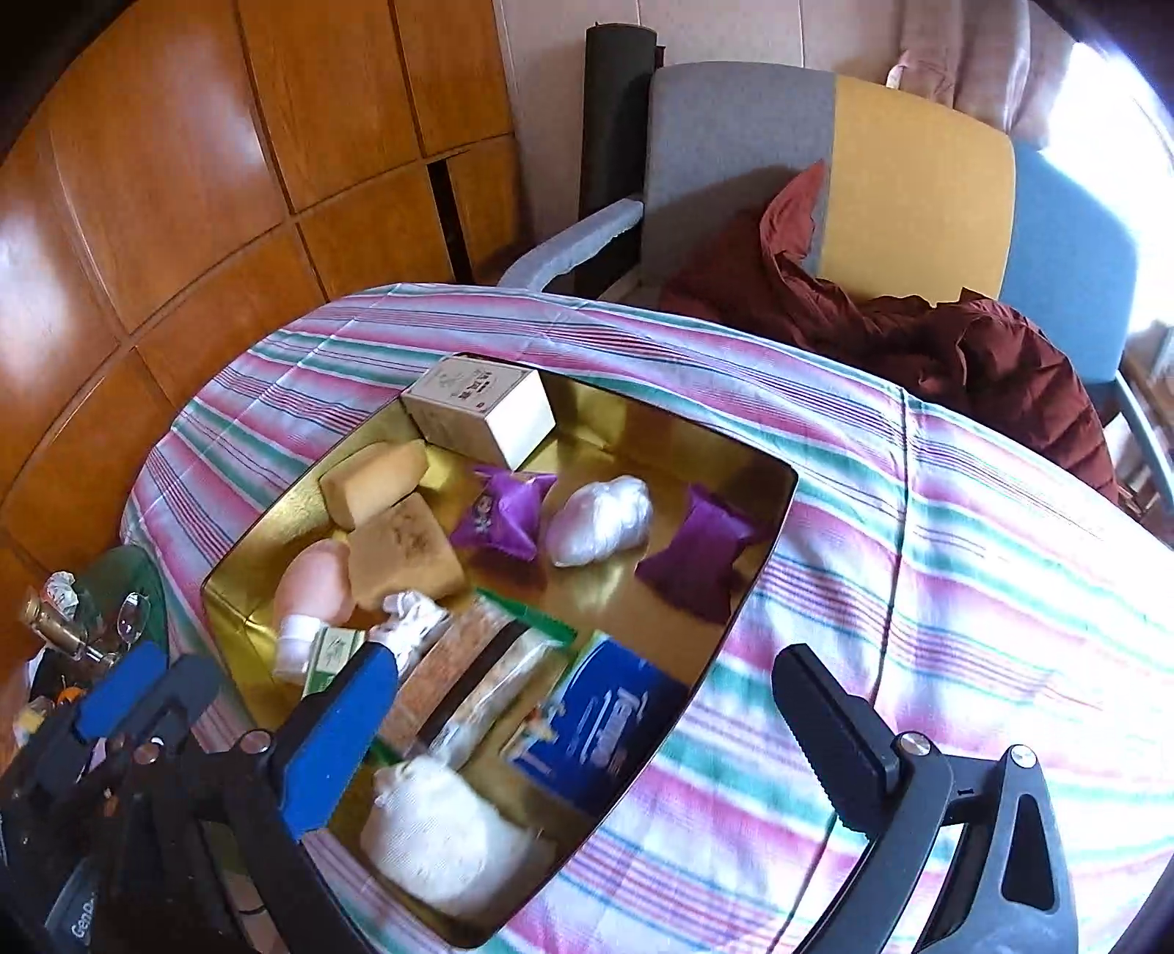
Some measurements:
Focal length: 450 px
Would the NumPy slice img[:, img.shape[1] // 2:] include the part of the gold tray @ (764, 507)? Yes.
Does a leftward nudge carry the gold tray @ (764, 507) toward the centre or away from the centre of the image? Toward the centre.
